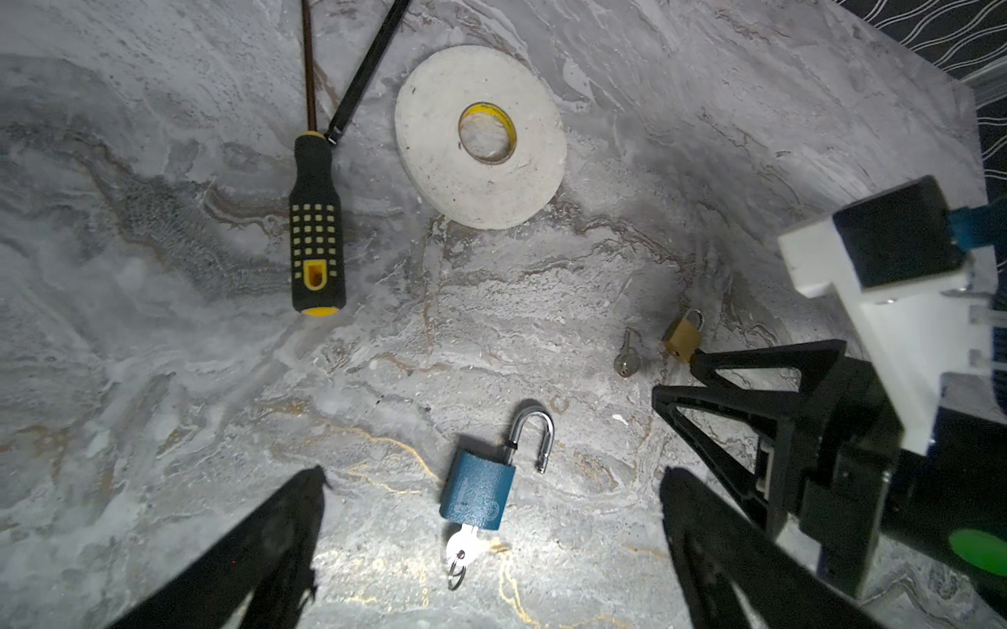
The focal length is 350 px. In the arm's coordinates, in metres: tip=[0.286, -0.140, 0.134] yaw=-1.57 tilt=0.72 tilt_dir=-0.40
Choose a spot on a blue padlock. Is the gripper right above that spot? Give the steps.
Blue padlock: pixel (479, 485)
Where the gripper would land: (425, 426)
Gap right in the image ≈ 0.030 m
Gap up in the image ≈ -0.030 m
Image right, in the arm's axes = (cos(yaw), sin(yaw)) = (cos(-1.57), sin(-1.57)) = (0.001, -1.000)
Image up, in the arm's axes = (-sin(yaw), cos(yaw)) = (1.000, 0.001)
Move = gap right · image right + gap up · image up = 0.030 · (0.001, -1.000) + (-0.030) · (1.000, 0.001) = (-0.030, -0.030) m
New position = tip + move = (0.286, -0.140) + (-0.030, -0.030) = (0.256, -0.170) m
Distance to move = √((-0.030)² + (-0.030)²) = 0.042 m
Lined up (within 0.02 m)? 0.042 ≥ 0.02, so no
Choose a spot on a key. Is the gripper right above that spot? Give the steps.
Key: pixel (463, 544)
Where the gripper would land: (425, 426)
Gap right in the image ≈ 0.023 m
Gap up in the image ≈ -0.062 m
Image right, in the arm's axes = (cos(yaw), sin(yaw)) = (cos(-1.57), sin(-1.57)) = (0.001, -1.000)
Image up, in the arm's axes = (-sin(yaw), cos(yaw)) = (1.000, 0.001)
Move = gap right · image right + gap up · image up = 0.023 · (0.001, -1.000) + (-0.062) · (1.000, 0.001) = (-0.062, -0.023) m
New position = tip + move = (0.286, -0.140) + (-0.062, -0.023) = (0.224, -0.163) m
Distance to move = √((-0.062)² + (-0.023)²) = 0.066 m
Lined up (within 0.02 m)? 0.066 ≥ 0.02, so no
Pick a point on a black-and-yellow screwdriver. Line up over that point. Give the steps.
Black-and-yellow screwdriver: pixel (316, 228)
Where the gripper would land: (425, 426)
Gap right in the image ≈ -0.062 m
Gap up in the image ≈ 0.098 m
Image right, in the arm's axes = (cos(yaw), sin(yaw)) = (cos(-1.57), sin(-1.57)) = (0.001, -1.000)
Image up, in the arm's axes = (-sin(yaw), cos(yaw)) = (1.000, 0.001)
Move = gap right · image right + gap up · image up = -0.062 · (0.001, -1.000) + 0.098 · (1.000, 0.001) = (0.098, 0.062) m
New position = tip + move = (0.286, -0.140) + (0.098, 0.062) = (0.384, -0.078) m
Distance to move = √(0.098² + 0.062²) = 0.116 m
Lined up already (within 0.02 m)? 0.116 ≥ 0.02, so no
